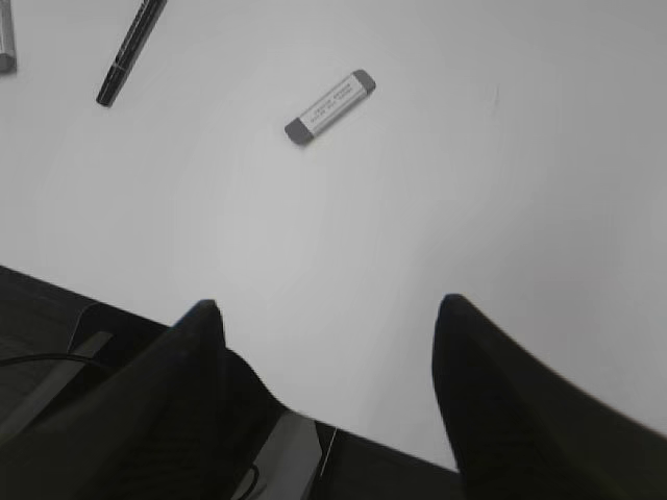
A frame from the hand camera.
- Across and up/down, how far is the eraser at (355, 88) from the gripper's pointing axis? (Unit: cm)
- right by 2.0 centimetres, up by 2.2 centimetres
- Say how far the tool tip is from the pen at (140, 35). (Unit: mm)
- 295 millimetres
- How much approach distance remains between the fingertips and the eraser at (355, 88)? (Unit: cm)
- 23.0 centimetres
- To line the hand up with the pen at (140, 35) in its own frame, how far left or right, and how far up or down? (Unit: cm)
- left by 12.0 centimetres, up by 5.0 centimetres
